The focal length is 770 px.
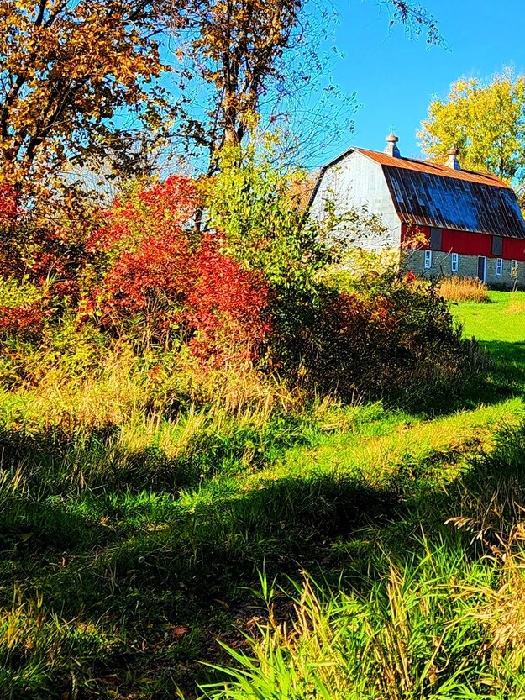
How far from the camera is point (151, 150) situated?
18.3 meters

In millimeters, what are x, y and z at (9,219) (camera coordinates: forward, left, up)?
(11939, 3669, 1848)

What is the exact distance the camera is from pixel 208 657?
4352 millimetres

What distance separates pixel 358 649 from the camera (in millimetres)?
3227

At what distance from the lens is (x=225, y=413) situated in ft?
29.8

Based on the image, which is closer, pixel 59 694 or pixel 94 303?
pixel 59 694

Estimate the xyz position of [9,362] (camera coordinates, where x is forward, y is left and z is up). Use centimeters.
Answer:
(907, 286, -17)

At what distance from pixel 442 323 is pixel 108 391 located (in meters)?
7.01

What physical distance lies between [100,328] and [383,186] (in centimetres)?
3048

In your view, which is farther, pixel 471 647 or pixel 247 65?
pixel 247 65

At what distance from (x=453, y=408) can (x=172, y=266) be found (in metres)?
4.50

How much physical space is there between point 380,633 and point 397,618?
107 mm

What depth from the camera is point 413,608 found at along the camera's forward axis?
3566 mm

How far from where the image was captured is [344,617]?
3631 mm

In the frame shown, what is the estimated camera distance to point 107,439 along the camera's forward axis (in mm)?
7692

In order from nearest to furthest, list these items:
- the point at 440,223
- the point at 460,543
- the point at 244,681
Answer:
the point at 244,681 < the point at 460,543 < the point at 440,223

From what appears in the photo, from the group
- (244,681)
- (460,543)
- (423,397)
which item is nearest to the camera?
(244,681)

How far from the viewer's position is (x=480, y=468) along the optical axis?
20.6 feet

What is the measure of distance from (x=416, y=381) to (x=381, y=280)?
2.16 m

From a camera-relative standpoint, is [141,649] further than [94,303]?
No

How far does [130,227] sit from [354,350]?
12.4ft

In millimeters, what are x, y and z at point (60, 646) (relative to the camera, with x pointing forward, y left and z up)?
(4197, 1121, -1649)
